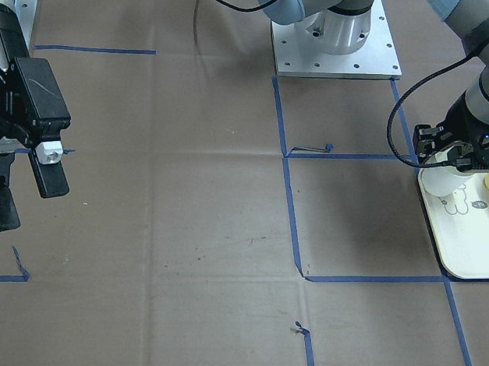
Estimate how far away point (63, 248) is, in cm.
86.9
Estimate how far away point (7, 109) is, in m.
0.429
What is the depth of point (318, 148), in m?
0.990
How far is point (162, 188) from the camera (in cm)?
93.7
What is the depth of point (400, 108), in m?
1.044
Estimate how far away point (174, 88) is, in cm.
104.3
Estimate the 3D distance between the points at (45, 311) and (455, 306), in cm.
63.7
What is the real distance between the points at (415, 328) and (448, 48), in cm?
63.2
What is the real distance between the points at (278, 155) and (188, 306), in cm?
32.9
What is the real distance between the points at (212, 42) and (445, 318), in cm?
66.9
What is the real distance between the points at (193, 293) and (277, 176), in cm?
26.3
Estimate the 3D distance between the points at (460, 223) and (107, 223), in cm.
59.7
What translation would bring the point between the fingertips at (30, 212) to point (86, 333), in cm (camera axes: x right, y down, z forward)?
-2.2, 18.9, 35.7
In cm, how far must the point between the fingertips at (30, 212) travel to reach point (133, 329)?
40.9
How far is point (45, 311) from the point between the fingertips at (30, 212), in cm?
41.7
